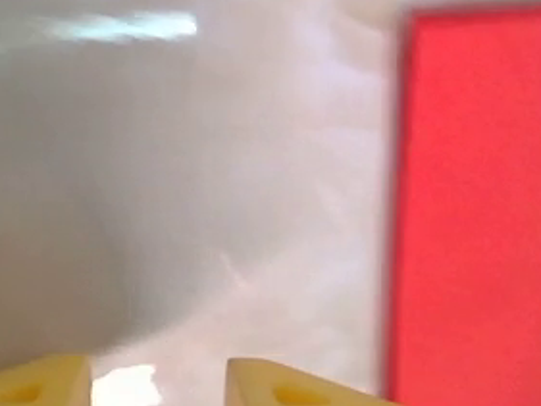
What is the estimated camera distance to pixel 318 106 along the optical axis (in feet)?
0.38

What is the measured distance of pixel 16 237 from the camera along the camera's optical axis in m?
0.09

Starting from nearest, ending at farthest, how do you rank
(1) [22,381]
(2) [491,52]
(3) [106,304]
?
1. (1) [22,381]
2. (3) [106,304]
3. (2) [491,52]

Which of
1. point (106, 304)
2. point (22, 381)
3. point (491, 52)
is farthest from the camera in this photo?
point (491, 52)

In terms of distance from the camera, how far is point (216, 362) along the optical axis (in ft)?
0.38

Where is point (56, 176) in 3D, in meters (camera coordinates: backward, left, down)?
(-0.091, 0.026, -0.003)

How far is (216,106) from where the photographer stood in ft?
0.34

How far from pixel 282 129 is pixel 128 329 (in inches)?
1.42

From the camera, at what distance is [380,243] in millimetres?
134

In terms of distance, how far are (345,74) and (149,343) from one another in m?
0.05

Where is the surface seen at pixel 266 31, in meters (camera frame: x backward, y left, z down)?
(-0.106, 0.001, -0.024)

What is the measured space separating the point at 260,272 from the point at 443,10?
0.05 metres

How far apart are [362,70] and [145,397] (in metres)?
0.06

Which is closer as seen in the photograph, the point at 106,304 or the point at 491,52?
the point at 106,304

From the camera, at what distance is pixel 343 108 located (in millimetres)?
120

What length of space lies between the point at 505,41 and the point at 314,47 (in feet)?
0.14

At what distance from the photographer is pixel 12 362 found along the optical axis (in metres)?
0.09

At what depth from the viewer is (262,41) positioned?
0.11 metres

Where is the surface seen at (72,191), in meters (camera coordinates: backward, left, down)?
(-0.093, 0.025, -0.001)

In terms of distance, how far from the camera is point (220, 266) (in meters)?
0.11

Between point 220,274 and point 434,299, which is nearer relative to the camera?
point 220,274

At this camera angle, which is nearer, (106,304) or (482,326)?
(106,304)
